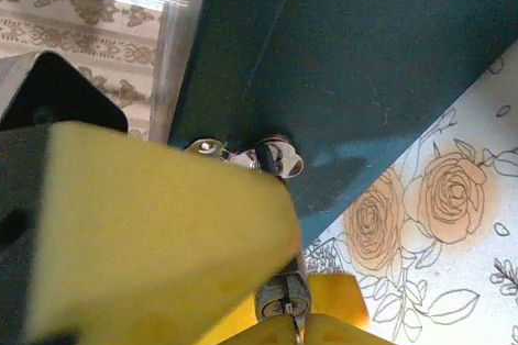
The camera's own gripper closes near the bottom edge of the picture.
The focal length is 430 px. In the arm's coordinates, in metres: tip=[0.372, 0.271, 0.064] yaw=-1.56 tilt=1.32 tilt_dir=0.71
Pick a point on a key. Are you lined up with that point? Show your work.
Key: pixel (283, 297)
Spot straight below the gripper: (474, 337)
Error right in the picture ≈ -0.001 m
Error up in the picture ≈ 0.009 m
Picture right, in the arm's axes = (cos(yaw), sin(yaw)) = (cos(-1.56), sin(-1.56)) = (0.011, -1.000)
Picture up, in the arm's axes = (-sin(yaw), cos(yaw)) = (1.000, 0.011)
Move = error right × picture right + error up × picture up = -0.001 × (0.011, -1.000) + 0.009 × (1.000, 0.011) = (0.009, 0.001) m
New position = tip + move = (0.372, 0.271) + (0.009, 0.001) = (0.381, 0.272) m
Distance to move = √(0.009² + 0.001²) = 0.009 m
Lined up (within 0.02 m)? 0.009 < 0.02, so yes
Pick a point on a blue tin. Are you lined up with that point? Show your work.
Blue tin: pixel (378, 44)
Spot straight below the gripper: (474, 337)
Error right in the picture ≈ 0.026 m (measured parallel to the ground, though from here the point appears left of the landing spot)
Error up in the picture ≈ 0.063 m
Picture right, in the arm's axes = (cos(yaw), sin(yaw)) = (cos(-1.56), sin(-1.56)) = (0.011, -1.000)
Picture up, in the arm's axes = (-sin(yaw), cos(yaw)) = (1.000, 0.011)
Move = error right × picture right + error up × picture up = 0.026 × (0.011, -1.000) + 0.063 × (1.000, 0.011) = (0.063, -0.025) m
New position = tip + move = (0.372, 0.271) + (0.063, -0.025) = (0.435, 0.246) m
Distance to move = √(0.063² + (-0.025)²) = 0.068 m
Lined up (within 0.02 m)? 0.068 ≥ 0.02, so no
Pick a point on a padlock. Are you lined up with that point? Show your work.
Padlock: pixel (272, 156)
Spot straight below the gripper: (474, 337)
Error right in the picture ≈ -0.009 m
Error up in the picture ≈ 0.047 m
Picture right, in the arm's axes = (cos(yaw), sin(yaw)) = (cos(-1.56), sin(-1.56)) = (0.011, -1.000)
Picture up, in the arm's axes = (-sin(yaw), cos(yaw)) = (1.000, 0.011)
Move = error right × picture right + error up × picture up = -0.009 × (0.011, -1.000) + 0.047 × (1.000, 0.011) = (0.047, 0.010) m
New position = tip + move = (0.372, 0.271) + (0.047, 0.010) = (0.419, 0.281) m
Distance to move = √(0.047² + 0.010²) = 0.048 m
Lined up (within 0.02 m)? 0.048 ≥ 0.02, so no
